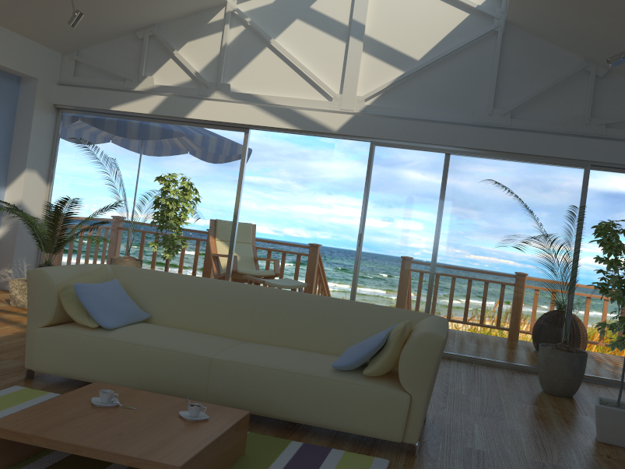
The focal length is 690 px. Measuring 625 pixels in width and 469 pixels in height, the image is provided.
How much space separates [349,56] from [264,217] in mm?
6969

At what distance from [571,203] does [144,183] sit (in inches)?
169

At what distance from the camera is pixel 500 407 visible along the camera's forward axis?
4864mm

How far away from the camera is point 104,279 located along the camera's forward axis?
14.6 ft

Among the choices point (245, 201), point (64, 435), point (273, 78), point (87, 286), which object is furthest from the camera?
point (245, 201)

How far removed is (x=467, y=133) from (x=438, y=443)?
3.44 meters

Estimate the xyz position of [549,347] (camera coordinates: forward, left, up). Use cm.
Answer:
(556, -191, -91)

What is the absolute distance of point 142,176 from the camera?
24.1 ft

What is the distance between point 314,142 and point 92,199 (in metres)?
6.61

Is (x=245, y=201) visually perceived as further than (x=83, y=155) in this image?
Yes

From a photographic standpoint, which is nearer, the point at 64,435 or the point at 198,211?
the point at 64,435

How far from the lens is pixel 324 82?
688 centimetres

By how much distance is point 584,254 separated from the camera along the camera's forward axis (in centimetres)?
635

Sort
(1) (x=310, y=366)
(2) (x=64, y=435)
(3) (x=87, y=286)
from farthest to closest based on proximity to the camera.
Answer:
1. (3) (x=87, y=286)
2. (1) (x=310, y=366)
3. (2) (x=64, y=435)

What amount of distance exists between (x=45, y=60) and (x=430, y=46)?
13.0 ft

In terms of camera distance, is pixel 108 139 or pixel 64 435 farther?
pixel 108 139

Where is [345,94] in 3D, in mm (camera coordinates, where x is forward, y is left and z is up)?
(6771, -323, 1381)

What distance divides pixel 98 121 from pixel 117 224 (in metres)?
1.14

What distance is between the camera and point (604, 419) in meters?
4.26

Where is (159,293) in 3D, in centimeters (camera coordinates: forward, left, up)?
(456, 100, -38)

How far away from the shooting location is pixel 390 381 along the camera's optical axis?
3.70 m

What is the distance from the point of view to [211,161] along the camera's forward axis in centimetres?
717

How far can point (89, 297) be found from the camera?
4.06m
